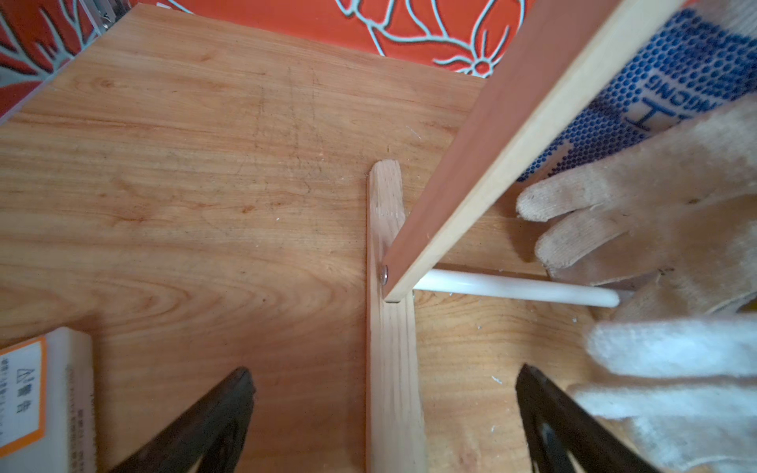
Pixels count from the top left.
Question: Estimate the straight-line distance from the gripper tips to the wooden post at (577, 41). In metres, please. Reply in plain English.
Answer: From the end effector fingertips to the wooden post at (577, 41) it is 0.105 m.

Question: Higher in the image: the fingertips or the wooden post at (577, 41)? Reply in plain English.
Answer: In the image, the wooden post at (577, 41) appears higher than the fingertips.

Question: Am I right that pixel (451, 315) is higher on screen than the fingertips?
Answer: Yes.

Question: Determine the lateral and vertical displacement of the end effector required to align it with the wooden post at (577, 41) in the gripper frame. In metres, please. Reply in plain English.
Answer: Aligning the claw with the wooden post at (577, 41) in the tool frame takes 0.041 m right and 0.096 m up.

